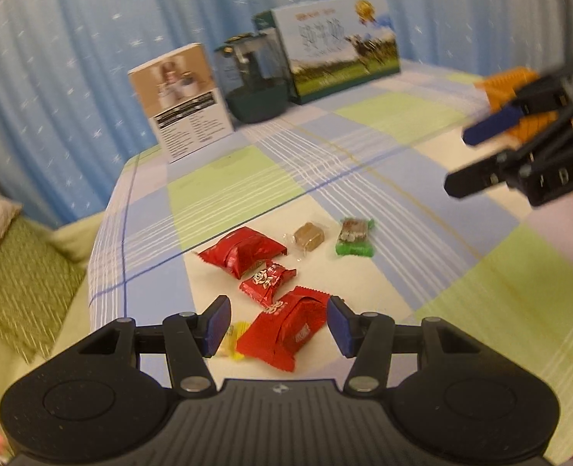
Q: What's the camera depth reading for the surface at 283,308 in centimeters? Return JSON.
A: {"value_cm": 18.2}
Q: Please tell me the depth of the surface at 487,413 as seen from the camera. (Unit: centimeters) Return JSON.
A: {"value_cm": 4.2}
Q: I need to know which of the surface at 309,113 and the surface at 424,205 is farther from the camera. Return JSON.
A: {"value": "surface at 309,113"}
Q: Estimate how far from the lens the surface at 50,323 is. (Unit: centimeters) Return JSON.
A: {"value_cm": 67.4}
Q: In terms of distance to the camera, which is greater: the surface at 498,317 or the surface at 99,313? Return JSON.
A: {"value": "surface at 99,313"}
Q: Distance of the surface at 487,413 relative to the surface at 424,205 in centimeters? Return JSON.
A: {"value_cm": 23.5}
